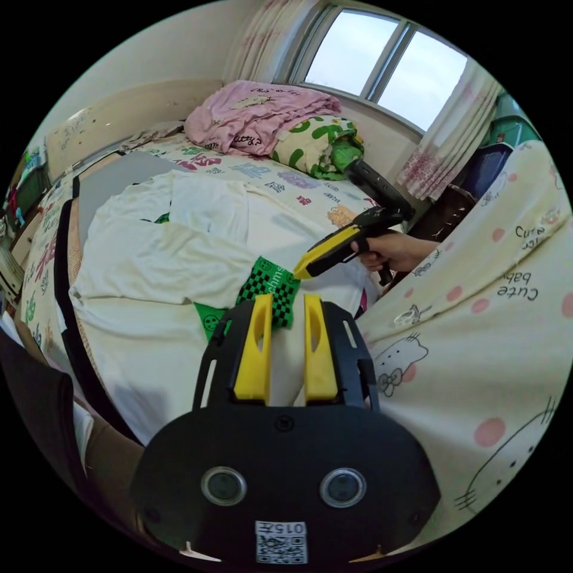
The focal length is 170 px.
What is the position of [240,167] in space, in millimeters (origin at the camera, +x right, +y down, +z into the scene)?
(-223, -579, 636)

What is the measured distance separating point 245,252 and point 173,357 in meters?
0.256

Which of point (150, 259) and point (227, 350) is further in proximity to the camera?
point (150, 259)

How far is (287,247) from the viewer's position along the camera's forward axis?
41.8 cm

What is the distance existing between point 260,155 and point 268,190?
0.481 metres

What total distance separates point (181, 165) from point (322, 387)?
959mm

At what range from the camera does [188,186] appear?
17.92 inches

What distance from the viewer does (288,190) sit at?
0.608m

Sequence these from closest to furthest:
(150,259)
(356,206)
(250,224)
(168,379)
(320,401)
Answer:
(320,401) → (168,379) → (150,259) → (250,224) → (356,206)

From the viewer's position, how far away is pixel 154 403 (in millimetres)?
178

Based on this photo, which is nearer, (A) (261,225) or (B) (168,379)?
(B) (168,379)

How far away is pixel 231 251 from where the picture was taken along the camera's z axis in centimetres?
35.3

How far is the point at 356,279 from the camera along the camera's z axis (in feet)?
1.427

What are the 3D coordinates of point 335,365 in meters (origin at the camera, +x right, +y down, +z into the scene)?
(0.022, 0.034, 0.073)

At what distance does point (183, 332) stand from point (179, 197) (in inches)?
17.33

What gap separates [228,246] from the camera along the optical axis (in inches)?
14.02

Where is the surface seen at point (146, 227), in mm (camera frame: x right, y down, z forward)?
(-374, -170, 328)

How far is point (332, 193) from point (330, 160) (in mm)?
350

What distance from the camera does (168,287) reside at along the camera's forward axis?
27.8 centimetres

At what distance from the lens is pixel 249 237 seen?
0.401 m

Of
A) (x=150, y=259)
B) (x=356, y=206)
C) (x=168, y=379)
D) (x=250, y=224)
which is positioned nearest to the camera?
(x=168, y=379)

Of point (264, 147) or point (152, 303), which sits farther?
point (264, 147)

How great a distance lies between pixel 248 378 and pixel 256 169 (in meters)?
0.863
